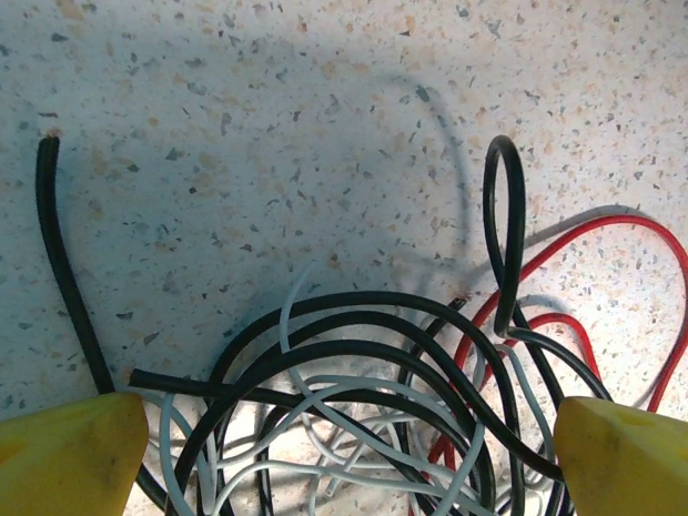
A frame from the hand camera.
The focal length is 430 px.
estimated 3D distance, the spot at (311, 267) to the spot at (66, 443) (cm) = 6
estimated 3D distance, the spot at (28, 233) to the spot at (123, 26) (cm) = 5
estimated 3D distance, the spot at (392, 22) to the spot at (26, 152) (cm) = 9
